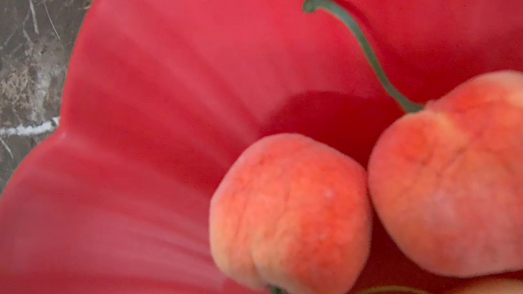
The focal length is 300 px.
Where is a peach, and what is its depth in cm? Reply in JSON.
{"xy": [290, 209], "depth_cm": 6.4}
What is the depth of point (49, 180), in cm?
8.9
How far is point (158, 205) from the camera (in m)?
0.101
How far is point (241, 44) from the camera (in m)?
0.079
